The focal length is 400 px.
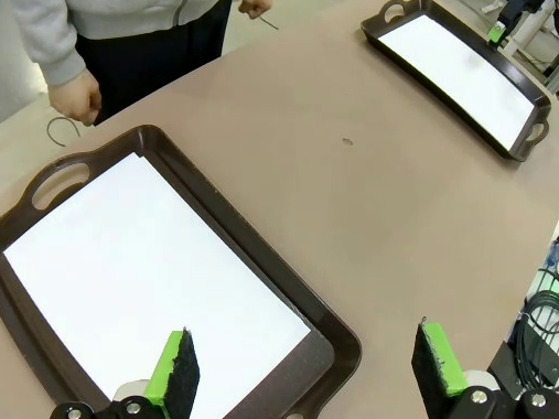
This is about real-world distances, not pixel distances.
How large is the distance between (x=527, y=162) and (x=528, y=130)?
87 millimetres

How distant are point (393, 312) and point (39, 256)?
0.426 metres

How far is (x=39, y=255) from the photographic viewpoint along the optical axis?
0.402 m

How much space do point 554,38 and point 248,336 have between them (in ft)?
12.796

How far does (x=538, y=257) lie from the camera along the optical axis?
0.544m

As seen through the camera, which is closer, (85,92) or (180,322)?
(180,322)

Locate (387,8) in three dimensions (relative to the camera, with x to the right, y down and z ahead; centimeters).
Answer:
(21.4, -40.5, 71.1)

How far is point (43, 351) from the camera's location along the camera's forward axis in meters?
0.355

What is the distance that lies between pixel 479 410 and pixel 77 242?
44.1 centimetres

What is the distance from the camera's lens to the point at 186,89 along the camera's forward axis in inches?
21.94

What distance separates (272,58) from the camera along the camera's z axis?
62.1 centimetres

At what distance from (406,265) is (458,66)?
47.2cm

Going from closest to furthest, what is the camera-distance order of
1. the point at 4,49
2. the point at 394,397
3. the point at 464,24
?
the point at 394,397
the point at 464,24
the point at 4,49

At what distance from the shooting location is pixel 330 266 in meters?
0.474

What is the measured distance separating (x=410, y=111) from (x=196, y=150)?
35.6 cm

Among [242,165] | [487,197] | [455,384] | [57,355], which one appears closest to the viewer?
[455,384]

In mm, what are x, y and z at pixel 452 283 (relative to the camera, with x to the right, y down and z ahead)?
(232, 100, 494)

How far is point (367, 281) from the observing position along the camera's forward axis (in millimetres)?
473

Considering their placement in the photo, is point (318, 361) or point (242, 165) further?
point (242, 165)

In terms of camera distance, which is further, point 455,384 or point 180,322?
point 180,322

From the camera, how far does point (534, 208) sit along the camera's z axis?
1.933ft

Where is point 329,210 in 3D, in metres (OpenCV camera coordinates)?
(0.063, 0.001, 0.509)

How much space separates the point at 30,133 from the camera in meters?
1.438
